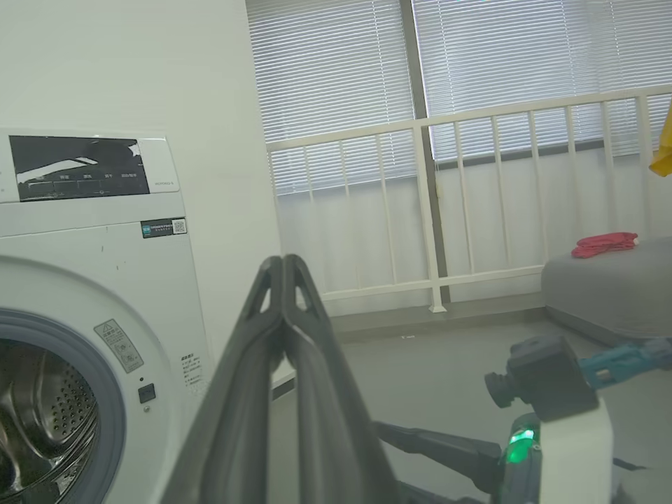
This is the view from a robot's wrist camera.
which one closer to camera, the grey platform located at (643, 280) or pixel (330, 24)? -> The grey platform located at (643, 280) sits closer.
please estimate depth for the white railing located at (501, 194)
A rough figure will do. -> Somewhere near 1.77 meters.
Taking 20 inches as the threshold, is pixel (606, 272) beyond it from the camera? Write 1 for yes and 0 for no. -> 1
